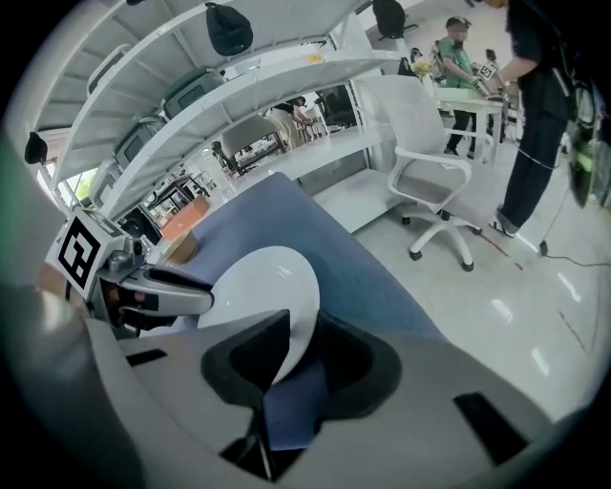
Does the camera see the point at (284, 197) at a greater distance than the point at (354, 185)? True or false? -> false
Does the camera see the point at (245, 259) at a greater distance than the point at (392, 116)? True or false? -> false
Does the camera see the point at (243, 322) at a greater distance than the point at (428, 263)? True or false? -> false
